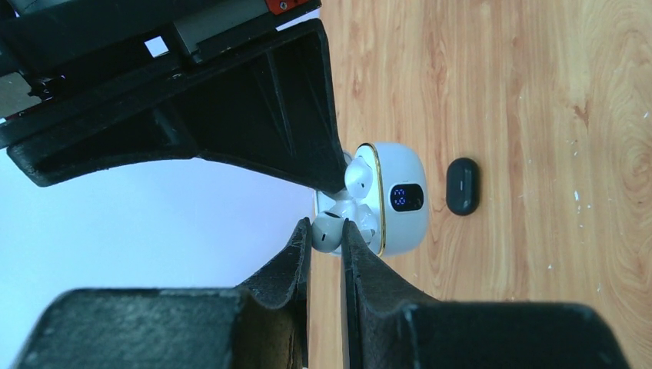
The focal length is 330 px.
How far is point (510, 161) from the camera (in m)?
0.351
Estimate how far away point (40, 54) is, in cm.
6.9
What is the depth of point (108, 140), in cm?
9.4
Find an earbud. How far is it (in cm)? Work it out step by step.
Position in the image: (358, 174)
Endpoints: (358, 157), (358, 198)
Size in the image = 198 - 157 = 41 px
Real size ≈ 1.9 cm
Depth = focal length × real size / size in the image = 330 × 1.9 / 41 = 15.3 cm
